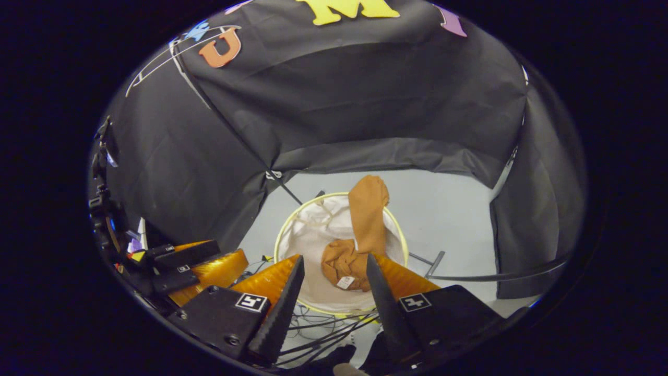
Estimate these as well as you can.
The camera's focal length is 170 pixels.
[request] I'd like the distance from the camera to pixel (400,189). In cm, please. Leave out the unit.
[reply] 81.3
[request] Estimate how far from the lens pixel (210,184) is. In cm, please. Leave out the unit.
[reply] 90.2
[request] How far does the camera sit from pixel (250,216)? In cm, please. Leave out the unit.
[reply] 115.0
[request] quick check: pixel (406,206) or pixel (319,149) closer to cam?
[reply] pixel (406,206)
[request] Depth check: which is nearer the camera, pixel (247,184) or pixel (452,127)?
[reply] pixel (452,127)
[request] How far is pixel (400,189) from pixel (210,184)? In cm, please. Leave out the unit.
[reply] 119.3
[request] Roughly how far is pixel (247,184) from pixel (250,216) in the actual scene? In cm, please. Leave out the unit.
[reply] 30.3
